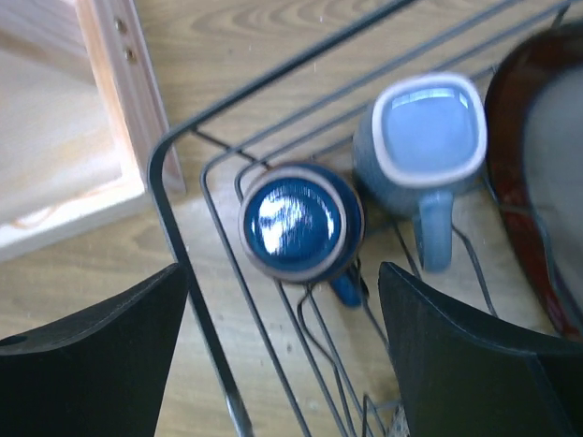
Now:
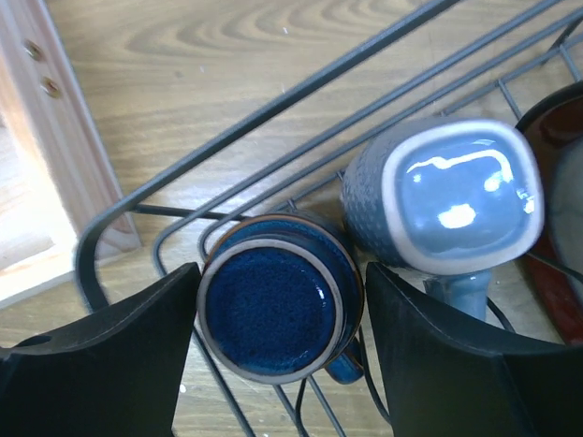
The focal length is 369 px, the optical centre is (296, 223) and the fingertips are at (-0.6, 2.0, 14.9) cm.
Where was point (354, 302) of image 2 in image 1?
[356, 222]
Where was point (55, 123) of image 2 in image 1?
[131, 83]
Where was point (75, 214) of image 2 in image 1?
[140, 155]
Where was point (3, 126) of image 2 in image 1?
[94, 84]
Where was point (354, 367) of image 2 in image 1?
[354, 290]
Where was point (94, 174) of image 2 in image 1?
[155, 128]
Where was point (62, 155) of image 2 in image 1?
[134, 109]
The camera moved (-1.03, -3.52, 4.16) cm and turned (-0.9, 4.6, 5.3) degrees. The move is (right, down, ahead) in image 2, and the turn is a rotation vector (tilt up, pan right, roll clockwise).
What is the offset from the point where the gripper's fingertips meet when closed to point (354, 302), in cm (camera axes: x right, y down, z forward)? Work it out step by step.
Match in image 1: (356, 222)
Lens distortion: small
With the camera's turn undone = (356, 222) rotated by (0.9, -4.6, -5.3) degrees = (325, 212)
Parallax in y = 212 − 302 = -90 px
Pixels from centre = 212 − 223 = -11 px
Depth = (focal length × move down − pixels from centre × move ahead) ÷ parallax = (369 × (-3.52) − (-11) × 4.16) ÷ (-90) = (-1298.88 − (-45.76)) ÷ (-90) = -1253.12 ÷ (-90) = 13.9 cm
Right of the camera = (x − centre x) × depth ÷ focal length = (354 − 296) × 13.9 ÷ 369 = 2.2 cm
Down from the camera = (y − centre y) × depth ÷ focal length = (302 − 223) × 13.9 ÷ 369 = 3.0 cm
From the fingertips = (right, down, depth) − fingertips = (2.2, 3.0, 13.9) − (-0.6, 2.0, 14.9) = (2.8, 1.0, -1.0) cm
Would closing now pinch that exact spot? maybe
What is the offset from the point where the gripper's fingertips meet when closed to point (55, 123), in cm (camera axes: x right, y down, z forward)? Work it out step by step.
Match in image 1: (131, 83)
Lens distortion: small
With the camera's turn undone = (131, 83) rotated by (0.9, -4.6, -5.3) degrees = (80, 88)
Parallax in y = 88 − 123 = -35 px
Pixels from centre = 88 − 223 = -135 px
Depth = (focal length × move down − pixels from centre × move ahead) ÷ parallax = (369 × (-3.52) − (-135) × 4.16) ÷ (-35) = (-1298.88 − (-561.6)) ÷ (-35) = -737.28 ÷ (-35) = 21.1 cm
Right of the camera ≈ -14.0 cm
Down from the camera ≈ -5.8 cm
From the fingertips = (right, down, depth) − fingertips = (-14.0, -5.8, 21.1) − (-0.6, 2.0, 14.9) = (-13.4, -7.8, 6.2) cm
Would closing now pinch that exact spot? no
